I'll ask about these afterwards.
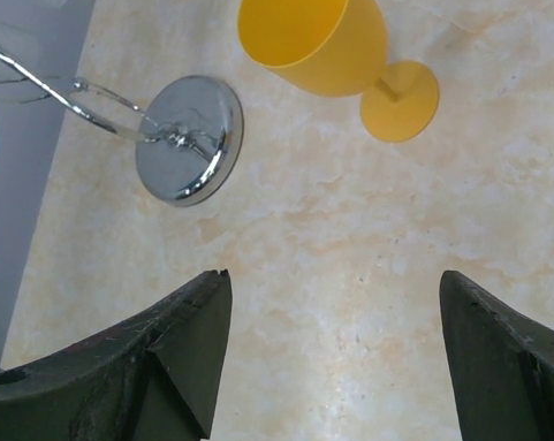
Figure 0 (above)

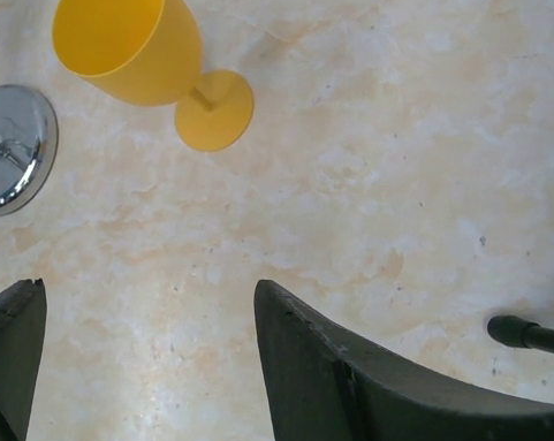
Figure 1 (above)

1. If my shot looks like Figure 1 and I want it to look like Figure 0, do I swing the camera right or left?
left
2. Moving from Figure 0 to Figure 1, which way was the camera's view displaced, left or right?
right
